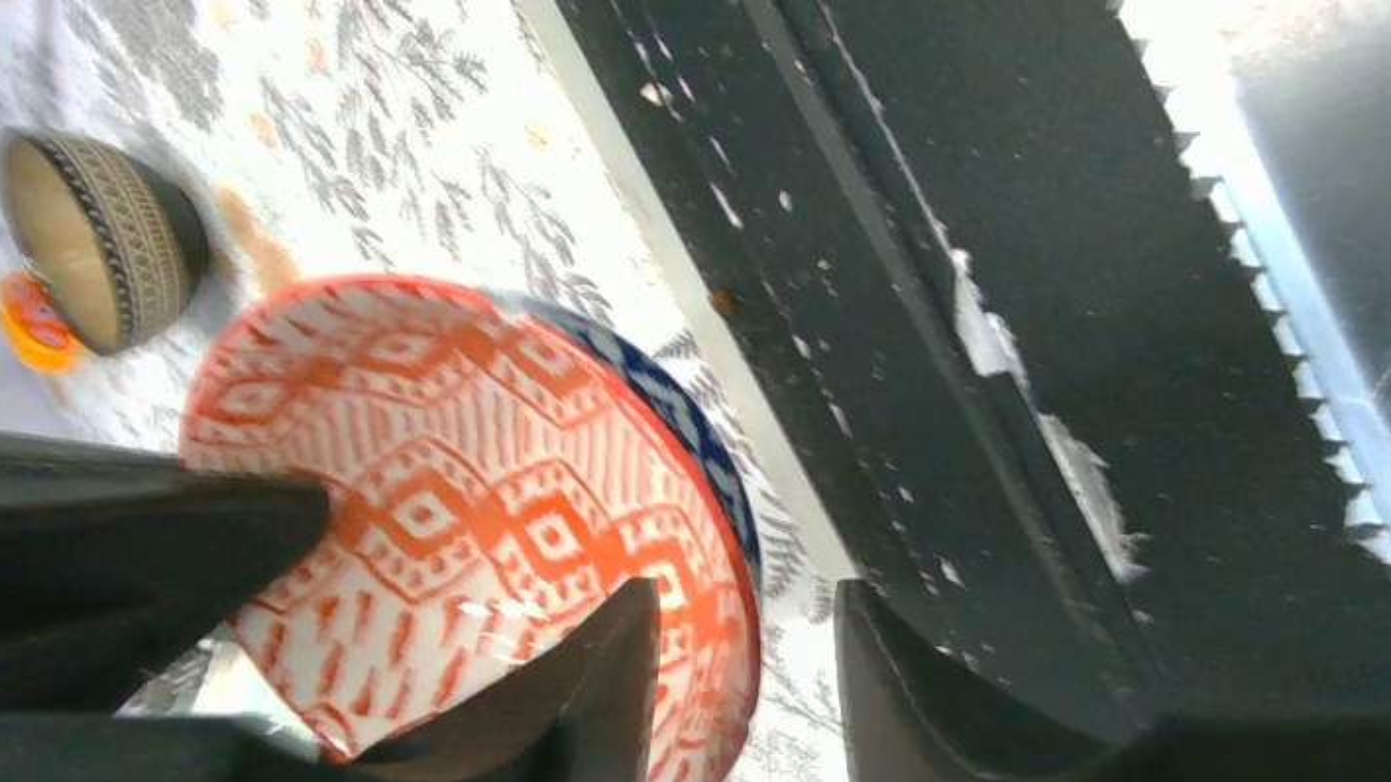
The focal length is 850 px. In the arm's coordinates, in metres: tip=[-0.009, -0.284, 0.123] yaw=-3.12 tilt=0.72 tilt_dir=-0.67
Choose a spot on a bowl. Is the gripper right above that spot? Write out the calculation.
Bowl: pixel (103, 221)
Going straight down, the gripper lands at: (757, 582)
Offset right in the picture ≈ -0.412 m
Offset up in the picture ≈ 0.023 m
Picture right, in the arm's axes = (cos(yaw), sin(yaw)) = (cos(-3.12), sin(-3.12)) = (-1.000, -0.022)
Picture up, in the arm's axes = (-sin(yaw), cos(yaw)) = (0.022, -1.000)
Move = offset right × picture right + offset up × picture up = -0.412 × (-1.000, -0.022) + 0.023 × (0.022, -1.000) = (0.413, -0.014) m
New position = tip + move = (-0.009, -0.284) + (0.413, -0.014) = (0.404, -0.298) m
Length of the move = √(0.413² + (-0.014)²) = 0.413 m
Lined up (within 0.02 m)? 0.413 ≥ 0.02, so no
